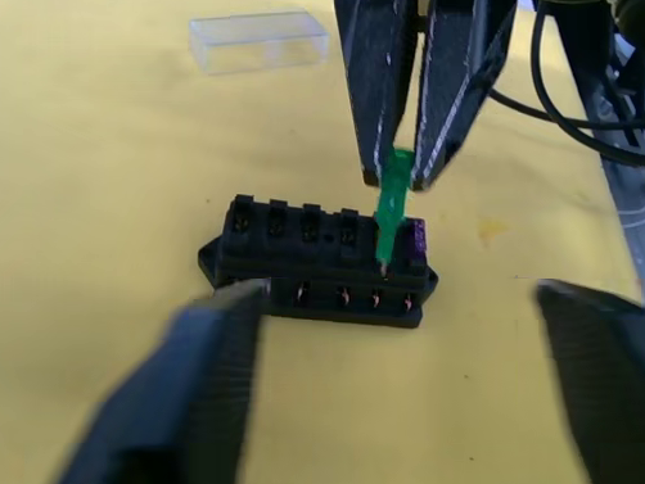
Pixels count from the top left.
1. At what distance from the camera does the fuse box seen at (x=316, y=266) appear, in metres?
approx. 0.183 metres
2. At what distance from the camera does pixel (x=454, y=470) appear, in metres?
approx. 0.164 metres
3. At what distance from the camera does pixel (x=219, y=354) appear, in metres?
approx. 0.069 metres
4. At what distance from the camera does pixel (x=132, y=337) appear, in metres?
approx. 0.186 metres
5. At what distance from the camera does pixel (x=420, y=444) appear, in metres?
approx. 0.169 metres
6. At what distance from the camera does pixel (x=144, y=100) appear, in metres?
approx. 0.269 metres
